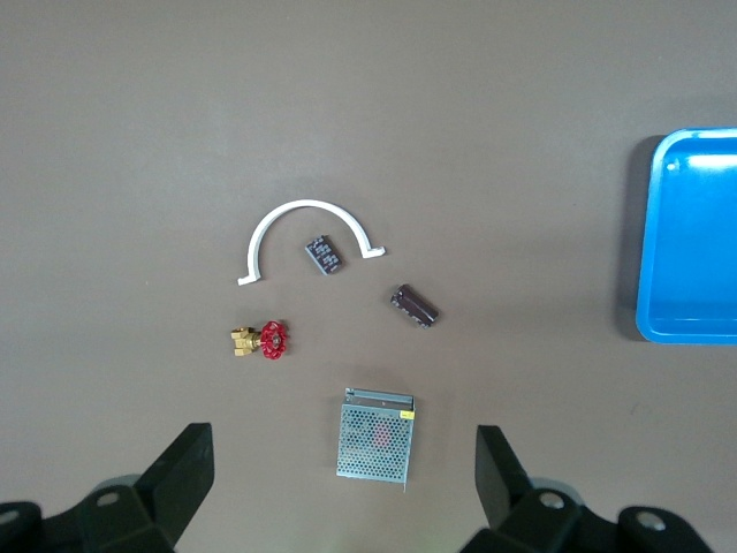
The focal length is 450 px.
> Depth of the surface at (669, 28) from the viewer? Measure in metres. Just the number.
0.529
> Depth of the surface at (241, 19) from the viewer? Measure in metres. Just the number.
0.560
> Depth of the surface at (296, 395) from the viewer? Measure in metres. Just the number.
0.648
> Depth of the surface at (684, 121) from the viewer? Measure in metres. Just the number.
0.547
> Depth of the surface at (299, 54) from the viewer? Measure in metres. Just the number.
0.563
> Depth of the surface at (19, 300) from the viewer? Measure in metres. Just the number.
0.649
